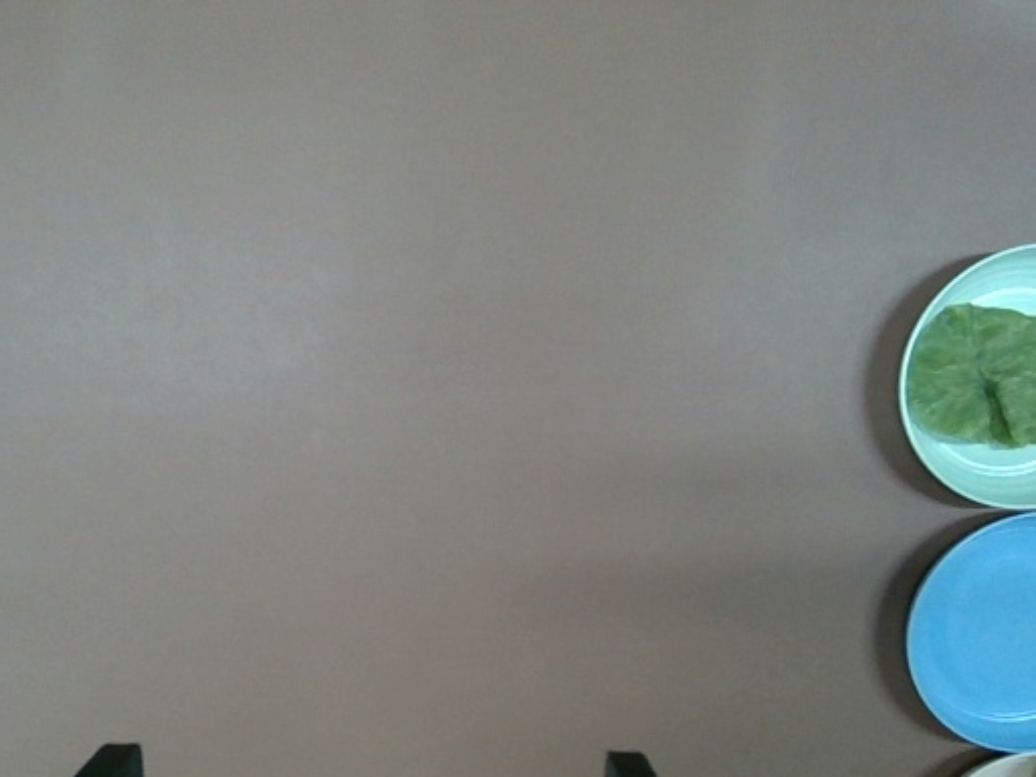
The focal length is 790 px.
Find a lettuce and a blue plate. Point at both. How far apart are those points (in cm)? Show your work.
Lettuce: at (980, 374), depth ≈ 59.7 cm
Blue plate: at (986, 626), depth ≈ 63.2 cm
Difference across the image ≈ 20.3 cm
Depth difference = 63.2 - 59.7 = 3.5 cm
Distance = sqrt(difference across the image^2 + depth difference^2) = sqrt(20.3^2 + 3.5^2) = 20.6 cm
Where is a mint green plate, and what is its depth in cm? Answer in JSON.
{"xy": [1020, 277], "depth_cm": 58.8}
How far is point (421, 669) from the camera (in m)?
0.66
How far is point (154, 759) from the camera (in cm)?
67.4
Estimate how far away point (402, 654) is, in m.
0.65
